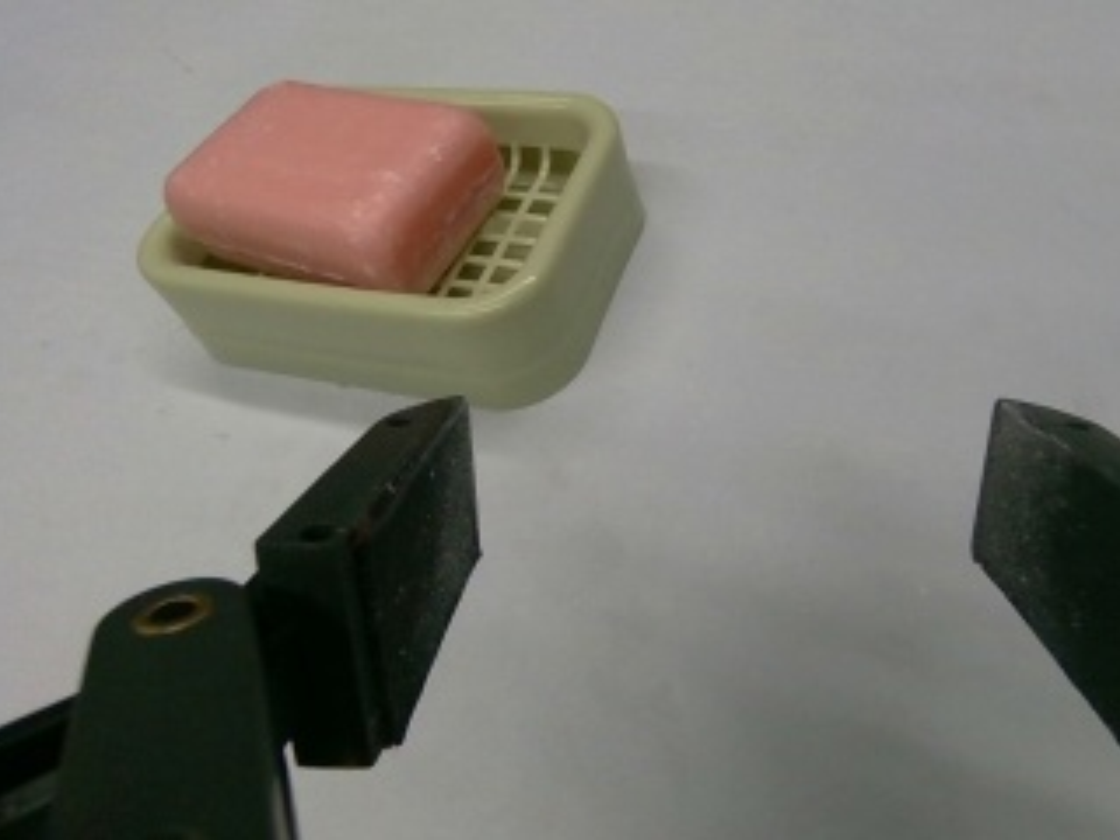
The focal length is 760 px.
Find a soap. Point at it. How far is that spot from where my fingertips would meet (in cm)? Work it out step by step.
Where the fingertips would meet: at (723, 463), depth ~ 11.2 cm
Soap: at (337, 187), depth ~ 18.2 cm
Ahead = object depth - fingertip depth = 18.2 - 11.2 = 7.0 cm
Right of the fingertips ~ -8.7 cm
Down from the fingertips ~ -6.2 cm
Distance = sqrt(ahead**2 + right**2 + down**2) = sqrt(7.0**2 + (-8.7)**2 + (-6.2)**2) = 12.8 cm
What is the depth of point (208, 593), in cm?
6.6
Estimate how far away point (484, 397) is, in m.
0.189
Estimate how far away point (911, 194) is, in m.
0.212
